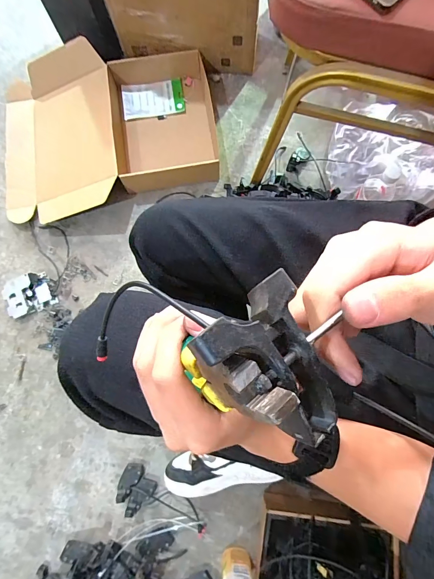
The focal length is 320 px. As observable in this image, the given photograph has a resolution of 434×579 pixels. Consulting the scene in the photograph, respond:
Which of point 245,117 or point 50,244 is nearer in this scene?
point 50,244

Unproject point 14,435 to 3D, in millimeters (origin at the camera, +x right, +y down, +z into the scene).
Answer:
(-477, 344, 757)

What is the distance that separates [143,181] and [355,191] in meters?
0.575

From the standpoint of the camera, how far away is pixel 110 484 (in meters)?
0.732

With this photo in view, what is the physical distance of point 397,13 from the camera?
0.419 m

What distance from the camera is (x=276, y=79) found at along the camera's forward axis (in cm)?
99.8

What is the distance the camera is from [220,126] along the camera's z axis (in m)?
0.933

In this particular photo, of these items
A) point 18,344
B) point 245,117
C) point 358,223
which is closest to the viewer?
point 358,223

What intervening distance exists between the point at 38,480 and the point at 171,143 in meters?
0.910

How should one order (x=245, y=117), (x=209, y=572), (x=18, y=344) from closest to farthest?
(x=209, y=572)
(x=18, y=344)
(x=245, y=117)

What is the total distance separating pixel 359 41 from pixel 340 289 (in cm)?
49.9

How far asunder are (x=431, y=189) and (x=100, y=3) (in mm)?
959

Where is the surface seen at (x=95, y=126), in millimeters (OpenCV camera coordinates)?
(-325, -438, 860)

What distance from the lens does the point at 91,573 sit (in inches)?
26.43

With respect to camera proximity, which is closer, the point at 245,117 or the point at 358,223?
the point at 358,223

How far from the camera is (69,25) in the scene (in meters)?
0.865

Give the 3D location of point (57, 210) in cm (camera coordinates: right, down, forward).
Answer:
(-41.2, -20.4, 83.2)

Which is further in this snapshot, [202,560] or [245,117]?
[245,117]

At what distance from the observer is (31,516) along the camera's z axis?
2.371ft

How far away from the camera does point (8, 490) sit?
0.734 m

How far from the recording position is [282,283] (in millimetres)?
128

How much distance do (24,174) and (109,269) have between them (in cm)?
37.8

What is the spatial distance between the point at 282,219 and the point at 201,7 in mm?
705
